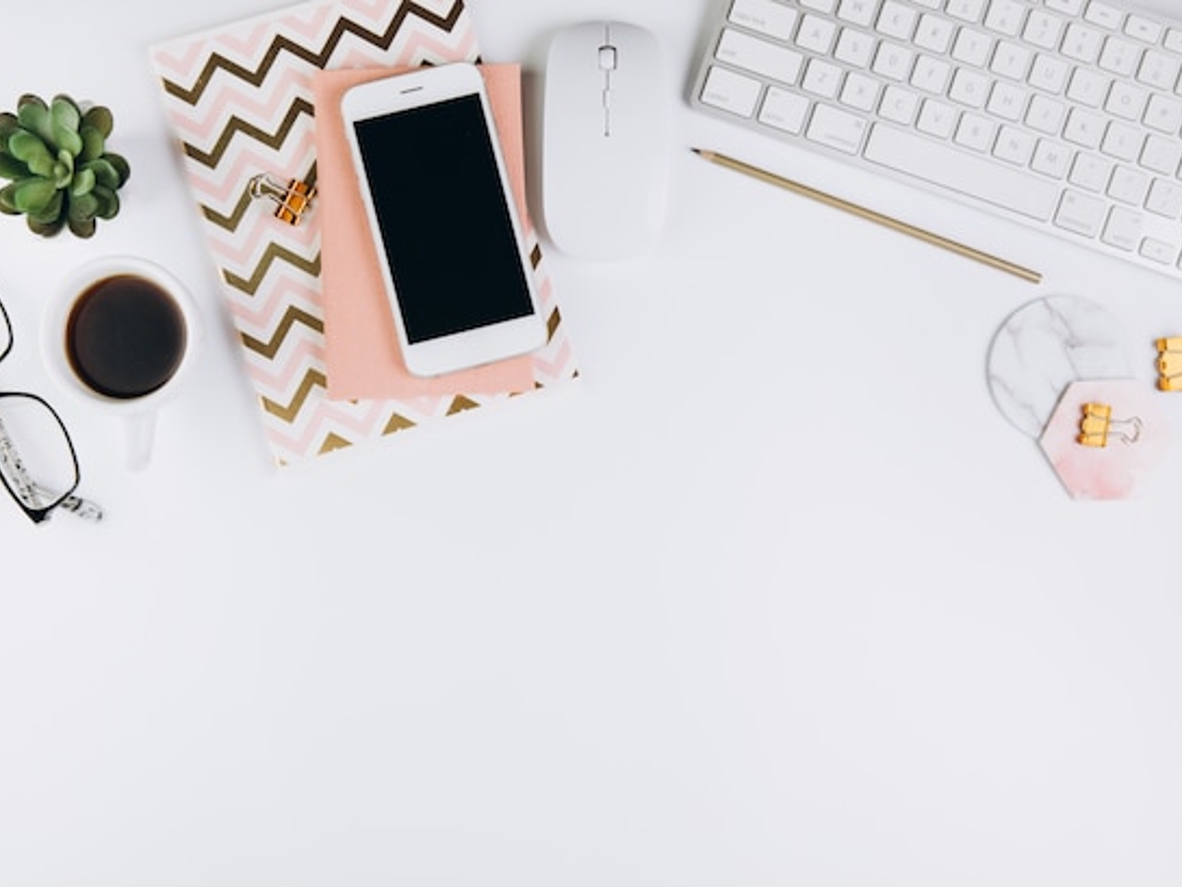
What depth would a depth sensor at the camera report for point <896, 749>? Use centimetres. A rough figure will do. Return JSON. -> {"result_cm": 62}
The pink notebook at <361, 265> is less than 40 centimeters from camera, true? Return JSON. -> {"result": false}
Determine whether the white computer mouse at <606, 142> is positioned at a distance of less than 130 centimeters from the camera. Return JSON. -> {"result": true}
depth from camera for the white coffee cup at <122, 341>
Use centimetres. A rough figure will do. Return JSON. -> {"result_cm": 57}
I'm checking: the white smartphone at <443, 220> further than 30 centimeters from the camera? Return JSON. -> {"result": true}
